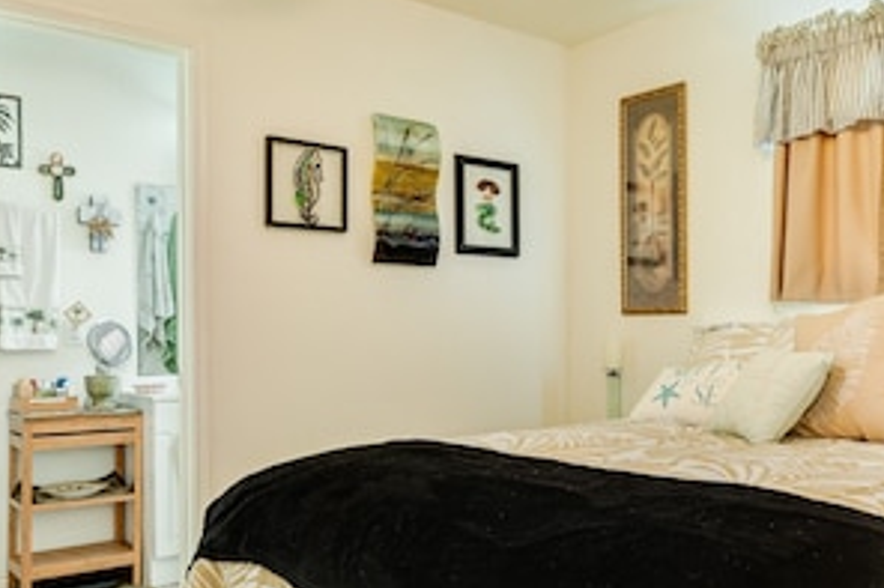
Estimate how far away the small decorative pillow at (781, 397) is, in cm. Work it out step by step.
Opposite edges: (813, 351), (748, 442)
Physical size ≈ 30.6 cm
Apparent size = sqrt((813 - 748)^2 + (442 - 351)^2) = 112 px
Focal length ≈ 860 px
Distance = focal length * physical size / apparent size = 860 * 30.6 / 112 = 235.0 cm
